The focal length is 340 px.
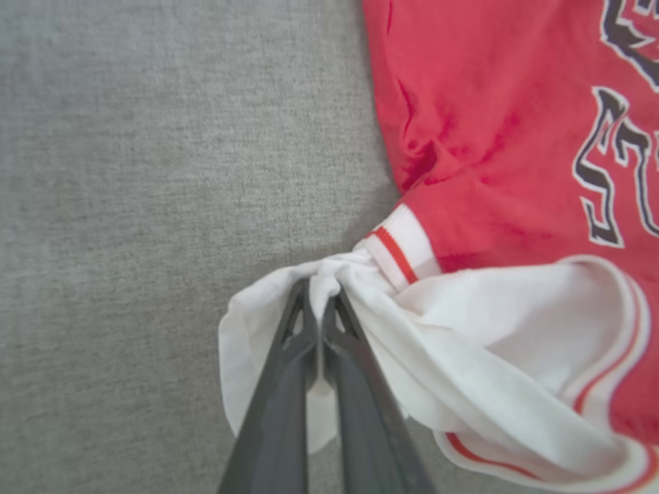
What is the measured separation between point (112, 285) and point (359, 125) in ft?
0.294

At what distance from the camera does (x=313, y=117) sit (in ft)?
0.351

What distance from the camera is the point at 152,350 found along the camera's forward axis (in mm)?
96

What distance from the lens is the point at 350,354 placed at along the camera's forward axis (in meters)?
0.072

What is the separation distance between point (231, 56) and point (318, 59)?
28mm

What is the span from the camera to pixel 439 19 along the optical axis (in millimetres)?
121

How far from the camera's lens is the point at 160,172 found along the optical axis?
96 mm

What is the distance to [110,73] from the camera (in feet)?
0.306

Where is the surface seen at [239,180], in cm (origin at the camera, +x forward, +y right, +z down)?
(10.1, -2.7, -2.0)

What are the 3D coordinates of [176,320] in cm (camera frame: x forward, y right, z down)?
(9.7, -4.5, 2.1)

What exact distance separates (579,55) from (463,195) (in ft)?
0.320

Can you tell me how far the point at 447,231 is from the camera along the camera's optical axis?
11.3 cm

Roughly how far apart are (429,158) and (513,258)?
0.048 metres

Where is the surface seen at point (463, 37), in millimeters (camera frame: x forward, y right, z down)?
(125, 51, -80)

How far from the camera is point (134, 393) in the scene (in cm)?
9.5

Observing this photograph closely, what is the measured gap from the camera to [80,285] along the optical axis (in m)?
0.091

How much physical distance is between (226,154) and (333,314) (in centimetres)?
5.8

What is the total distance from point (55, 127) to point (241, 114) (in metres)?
0.052
